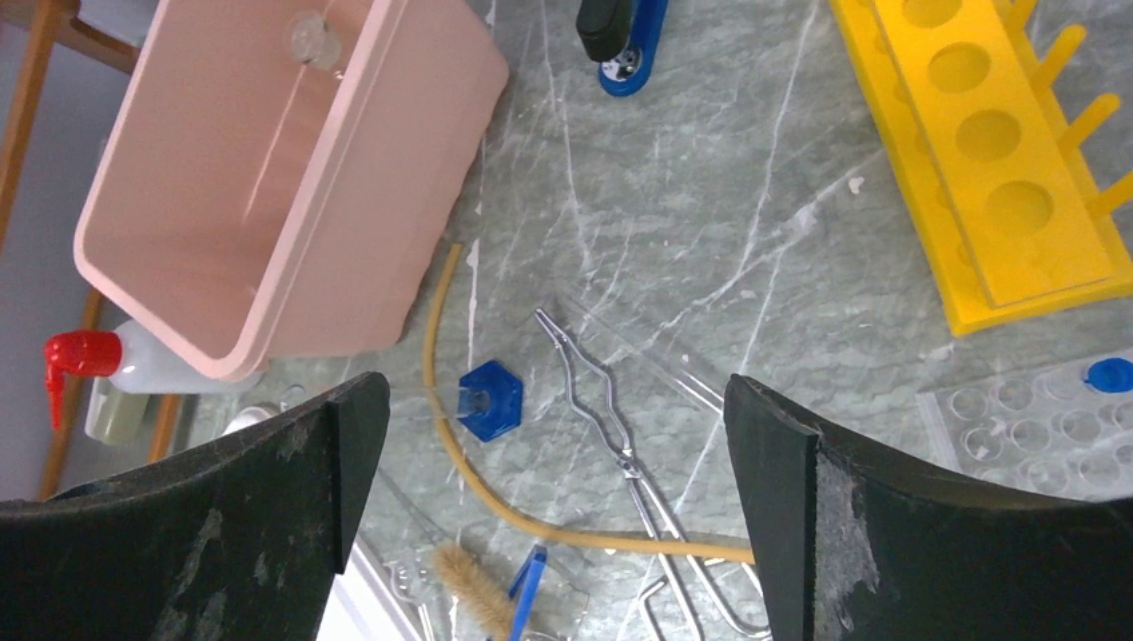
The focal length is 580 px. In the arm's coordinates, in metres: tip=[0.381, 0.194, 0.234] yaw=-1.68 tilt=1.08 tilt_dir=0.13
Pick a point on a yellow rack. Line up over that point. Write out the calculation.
Yellow rack: at (1009, 207)
Going straight down, the gripper lands at: (724, 402)
Offset right in the picture ~ 0.132 m
Offset up in the picture ~ 0.074 m
Picture right, in the arm's axes = (cos(yaw), sin(yaw)) = (cos(-1.68), sin(-1.68)) = (-0.109, -0.994)
Picture up, in the arm's axes = (-sin(yaw), cos(yaw)) = (0.994, -0.109)
Move = offset right * picture right + offset up * picture up = 0.132 * (-0.109, -0.994) + 0.074 * (0.994, -0.109) = (0.059, -0.139) m
Goal = tip + move = (0.381, 0.194) + (0.059, -0.139) = (0.440, 0.055) m
Length of the move = sqrt(0.059**2 + (-0.139)**2) = 0.151 m
Already lined up (within 0.02 m)? 0.151 >= 0.02, so no
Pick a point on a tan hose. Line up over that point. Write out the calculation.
Tan hose: at (584, 540)
Going straight down, the gripper lands at: (724, 402)
Offset right in the picture ~ -0.092 m
Offset up in the picture ~ -0.087 m
Picture right, in the arm's axes = (cos(yaw), sin(yaw)) = (cos(-1.68), sin(-1.68)) = (-0.109, -0.994)
Picture up, in the arm's axes = (-sin(yaw), cos(yaw)) = (0.994, -0.109)
Move = offset right * picture right + offset up * picture up = -0.092 * (-0.109, -0.994) + (-0.087) * (0.994, -0.109) = (-0.076, 0.101) m
Goal = tip + move = (0.381, 0.194) + (-0.076, 0.101) = (0.305, 0.295) m
Length of the move = sqrt((-0.076)**2 + 0.101**2) = 0.126 m
Already lined up (within 0.02 m)? 0.126 >= 0.02, so no
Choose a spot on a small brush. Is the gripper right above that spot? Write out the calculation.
Small brush: at (465, 580)
Going straight down, the gripper lands at: (724, 402)
Offset right in the picture ~ -0.175 m
Offset up in the picture ~ -0.118 m
Picture right, in the arm's axes = (cos(yaw), sin(yaw)) = (cos(-1.68), sin(-1.68)) = (-0.109, -0.994)
Picture up, in the arm's axes = (-sin(yaw), cos(yaw)) = (0.994, -0.109)
Move = offset right * picture right + offset up * picture up = -0.175 * (-0.109, -0.994) + (-0.118) * (0.994, -0.109) = (-0.098, 0.187) m
Goal = tip + move = (0.381, 0.194) + (-0.098, 0.187) = (0.283, 0.381) m
Length of the move = sqrt((-0.098)**2 + 0.187**2) = 0.211 m
Lined up (within 0.02 m)? 0.211 >= 0.02, so no
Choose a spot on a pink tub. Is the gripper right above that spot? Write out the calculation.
Pink tub: at (281, 176)
Going straight down, the gripper lands at: (724, 402)
Offset right in the picture ~ -0.361 m
Offset up in the picture ~ 0.194 m
Picture right, in the arm's axes = (cos(yaw), sin(yaw)) = (cos(-1.68), sin(-1.68)) = (-0.109, -0.994)
Picture up, in the arm's axes = (-sin(yaw), cos(yaw)) = (0.994, -0.109)
Move = offset right * picture right + offset up * picture up = -0.361 * (-0.109, -0.994) + 0.194 * (0.994, -0.109) = (0.232, 0.338) m
Goal = tip + move = (0.381, 0.194) + (0.232, 0.338) = (0.613, 0.532) m
Length of the move = sqrt(0.232**2 + 0.338**2) = 0.410 m
Lined up (within 0.02 m)? 0.410 >= 0.02, so no
